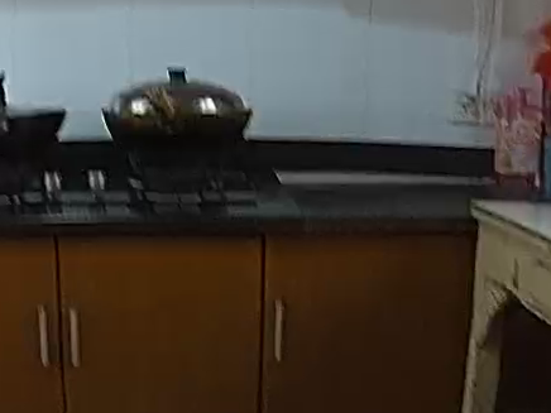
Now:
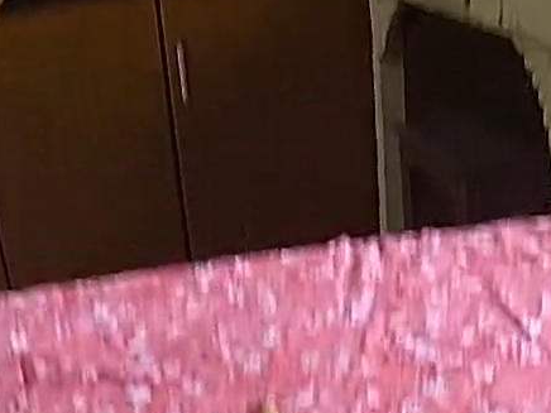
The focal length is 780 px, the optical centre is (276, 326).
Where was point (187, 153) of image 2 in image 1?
[271, 410]
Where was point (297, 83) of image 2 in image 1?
[391, 355]
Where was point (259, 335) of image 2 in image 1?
out of view
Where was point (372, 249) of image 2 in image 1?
out of view
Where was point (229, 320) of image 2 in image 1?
out of view
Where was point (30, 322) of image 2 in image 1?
out of view
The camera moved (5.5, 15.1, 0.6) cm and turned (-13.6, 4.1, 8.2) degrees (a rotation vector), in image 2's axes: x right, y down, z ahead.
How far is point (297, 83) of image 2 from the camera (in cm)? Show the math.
Same point in image 1: (391, 355)
Lens distortion: too large to triangulate
Depth ≈ 146.0 cm
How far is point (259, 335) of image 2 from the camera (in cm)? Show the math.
Same point in image 1: out of view, so can't triangulate
Depth ≈ 41.1 cm
